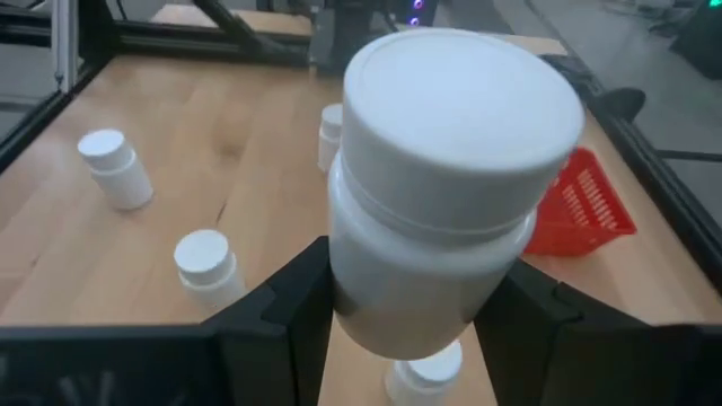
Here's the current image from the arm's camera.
**Question:** Width across the white pill bottle, please. In centimeters, please. No need to be exact. Reply in plain English.
**Answer:** Side to side, the width of the white pill bottle is about 4 cm.

**Question:** i need the depth for the white pill bottle
In centimeters, please. No need to be exact. Reply in plain English.
**Answer:** The white pill bottle has a depth from the camera of 5 cm.

**Question:** Estimate the real-world distance between the white pill bottle at (x=463, y=129) and the red basket at (x=572, y=237). In centimeters, please. No need to be exact. Reply in plain English.
**Answer:** The actual distance between the white pill bottle at (x=463, y=129) and the red basket at (x=572, y=237) is close to 34 cm.

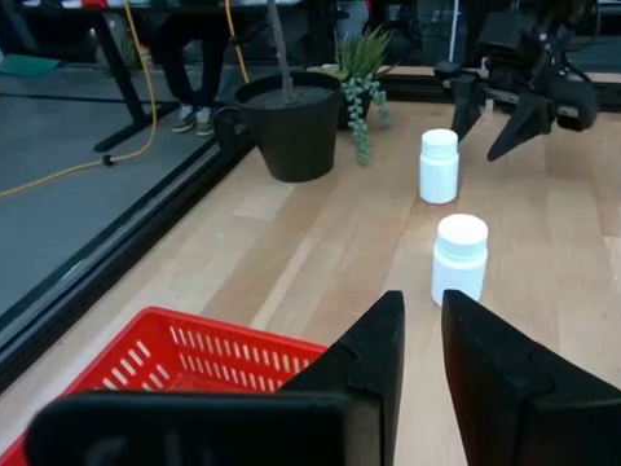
**Question:** Width across the bottle at (x=439, y=140), please. In centimeters, please. No need to be exact. Reply in plain English.
**Answer:** Side to side, the width of the bottle at (x=439, y=140) is about 4 cm.

**Question:** i need the depth for the dark pot at (x=293, y=130)
In centimeters, please. No need to be exact. Reply in plain English.
**Answer:** The dark pot at (x=293, y=130) has a depth from the camera of 44 cm.

**Question:** Estimate the real-world distance between the bottle at (x=439, y=140) and the dark pot at (x=293, y=130). In centimeters, please. No need to be exact. Reply in plain English.
**Answer:** The actual distance between the bottle at (x=439, y=140) and the dark pot at (x=293, y=130) is close to 15 cm.

